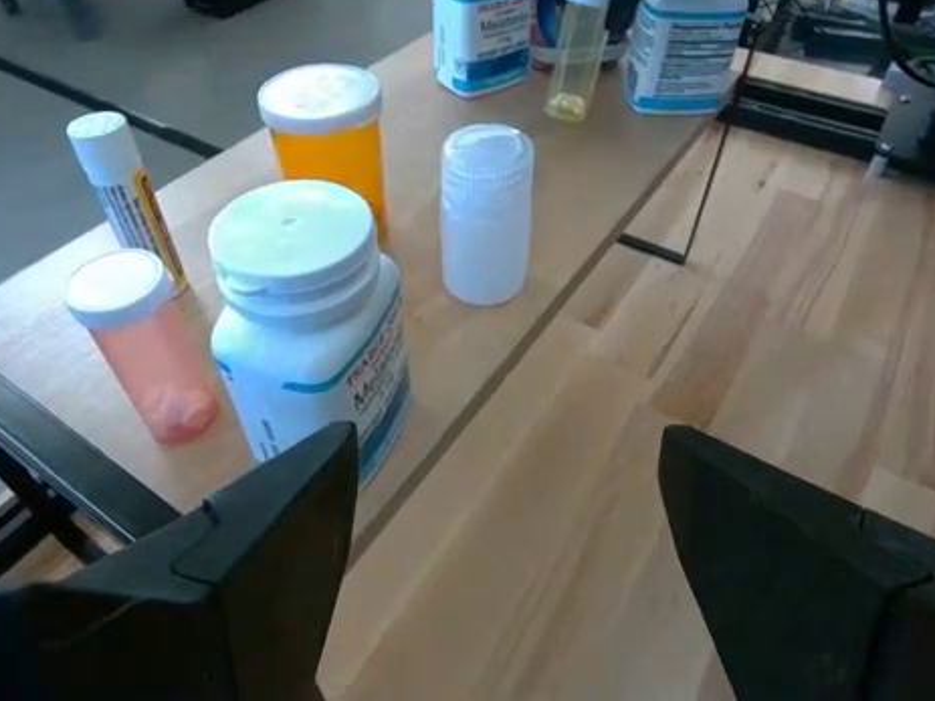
Q1. To head to the pink bottle seen at column 120, row 289, should the small white bottle seen at column 689, row 21 move down or up in the image?
A1. down

Q2. Using the pink bottle seen at column 120, row 289 as the baseline, is the small white bottle seen at column 689, row 21 closer to the camera or farther from it?
A2. farther

Q3. The small white bottle seen at column 689, row 21: which way does the pink bottle seen at column 120, row 289 have to move to get there, right or left?
A3. right

